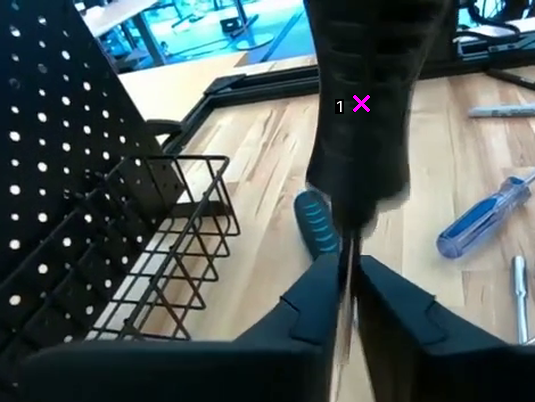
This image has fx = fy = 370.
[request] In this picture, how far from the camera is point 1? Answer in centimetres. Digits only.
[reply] 8
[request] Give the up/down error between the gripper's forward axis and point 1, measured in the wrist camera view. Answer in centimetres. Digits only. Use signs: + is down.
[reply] -5
